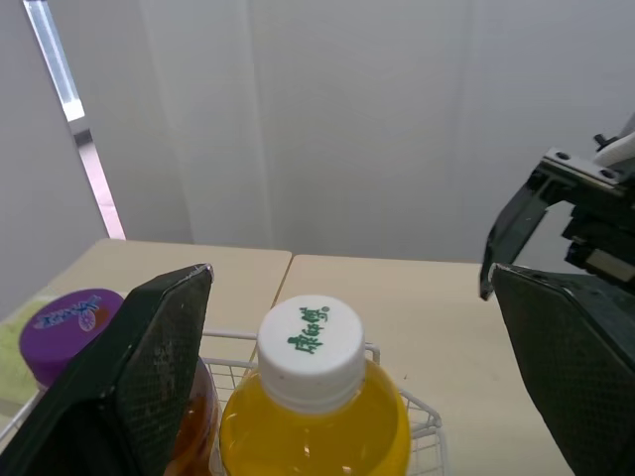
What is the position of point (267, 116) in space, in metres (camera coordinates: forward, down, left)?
(0.823, -0.258, 0.106)

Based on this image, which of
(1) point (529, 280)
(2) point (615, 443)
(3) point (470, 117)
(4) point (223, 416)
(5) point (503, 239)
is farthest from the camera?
(3) point (470, 117)

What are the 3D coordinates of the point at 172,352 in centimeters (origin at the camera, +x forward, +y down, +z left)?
(7.3, 2.2, 2.7)

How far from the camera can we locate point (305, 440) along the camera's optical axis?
10.7 centimetres

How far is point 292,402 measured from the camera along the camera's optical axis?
3.95 inches

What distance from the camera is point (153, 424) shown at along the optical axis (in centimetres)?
6.5

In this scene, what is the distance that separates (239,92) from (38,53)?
38.5cm

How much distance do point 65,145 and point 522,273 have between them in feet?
3.094

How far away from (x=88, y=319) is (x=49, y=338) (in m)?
0.012

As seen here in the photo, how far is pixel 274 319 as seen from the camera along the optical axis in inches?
4.25

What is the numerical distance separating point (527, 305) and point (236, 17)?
2.644 feet

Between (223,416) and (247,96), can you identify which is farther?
(247,96)

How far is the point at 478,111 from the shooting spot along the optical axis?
74.2 centimetres

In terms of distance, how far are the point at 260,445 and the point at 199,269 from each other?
55 millimetres

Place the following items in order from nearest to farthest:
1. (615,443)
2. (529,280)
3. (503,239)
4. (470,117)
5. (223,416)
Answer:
1. (615,443)
2. (529,280)
3. (223,416)
4. (503,239)
5. (470,117)

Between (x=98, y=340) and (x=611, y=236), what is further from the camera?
(x=611, y=236)

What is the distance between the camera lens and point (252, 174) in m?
0.886

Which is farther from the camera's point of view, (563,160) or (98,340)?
(563,160)

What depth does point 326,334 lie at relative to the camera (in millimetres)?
103

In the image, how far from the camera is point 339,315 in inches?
4.24

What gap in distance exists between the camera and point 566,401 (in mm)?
71

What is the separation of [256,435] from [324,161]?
77.3 cm

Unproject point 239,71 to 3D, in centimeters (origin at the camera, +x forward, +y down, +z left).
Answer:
(78.6, -33.9, 15.8)
